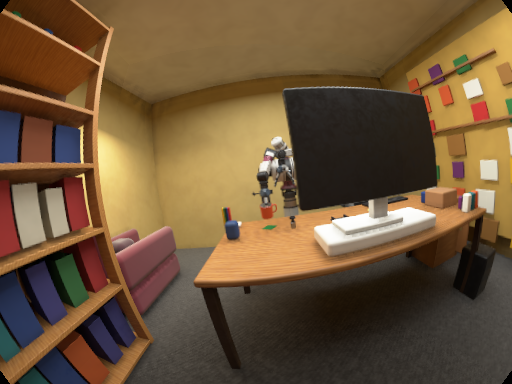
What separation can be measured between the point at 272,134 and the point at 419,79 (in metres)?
2.539

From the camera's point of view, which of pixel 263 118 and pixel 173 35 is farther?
pixel 263 118

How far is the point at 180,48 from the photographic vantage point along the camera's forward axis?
5.565 feet

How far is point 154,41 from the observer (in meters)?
1.416

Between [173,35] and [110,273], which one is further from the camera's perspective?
[173,35]

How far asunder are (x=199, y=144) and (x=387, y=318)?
336.2cm

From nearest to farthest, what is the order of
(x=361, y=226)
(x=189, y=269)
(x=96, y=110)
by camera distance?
1. (x=361, y=226)
2. (x=96, y=110)
3. (x=189, y=269)

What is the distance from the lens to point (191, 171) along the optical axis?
3092mm

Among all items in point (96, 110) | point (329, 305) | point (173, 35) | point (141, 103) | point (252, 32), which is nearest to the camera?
point (96, 110)

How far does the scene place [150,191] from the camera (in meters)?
2.897

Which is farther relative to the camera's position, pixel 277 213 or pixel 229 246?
pixel 277 213

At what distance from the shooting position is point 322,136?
759 mm

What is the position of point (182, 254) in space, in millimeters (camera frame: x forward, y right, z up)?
(2939, -1262, -1073)

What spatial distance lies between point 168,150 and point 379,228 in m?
3.303

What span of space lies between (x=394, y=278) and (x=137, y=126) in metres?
4.059

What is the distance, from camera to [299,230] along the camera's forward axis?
122.6 centimetres

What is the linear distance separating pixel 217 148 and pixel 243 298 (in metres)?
2.317

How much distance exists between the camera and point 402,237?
72.5 cm

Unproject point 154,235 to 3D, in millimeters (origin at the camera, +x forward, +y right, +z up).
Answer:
(1818, -1113, -477)

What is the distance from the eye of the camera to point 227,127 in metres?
2.995

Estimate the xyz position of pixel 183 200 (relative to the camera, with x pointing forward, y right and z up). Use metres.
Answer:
(3.148, -1.279, -0.150)

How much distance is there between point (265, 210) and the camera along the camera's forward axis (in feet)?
4.218

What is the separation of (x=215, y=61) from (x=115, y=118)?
5.409 feet
